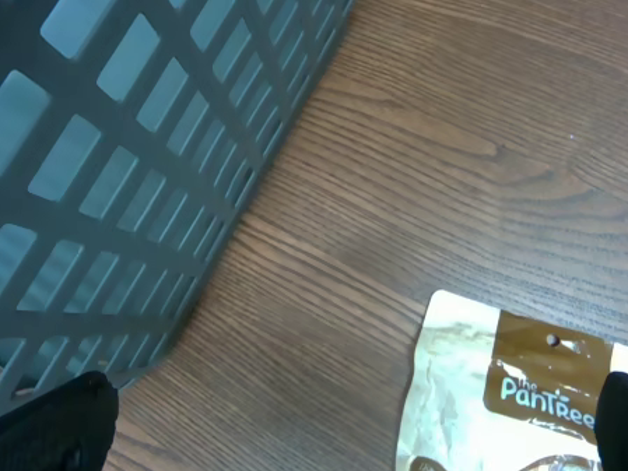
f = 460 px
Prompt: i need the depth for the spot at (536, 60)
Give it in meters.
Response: ~0.316 m

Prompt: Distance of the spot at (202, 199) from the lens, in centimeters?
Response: ~23.1 cm

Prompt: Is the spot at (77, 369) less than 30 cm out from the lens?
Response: Yes

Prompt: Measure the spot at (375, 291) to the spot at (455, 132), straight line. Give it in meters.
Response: ~0.126 m

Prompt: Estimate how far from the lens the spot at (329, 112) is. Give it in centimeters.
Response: ~33.7 cm

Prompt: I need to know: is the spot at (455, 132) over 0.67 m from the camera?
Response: No

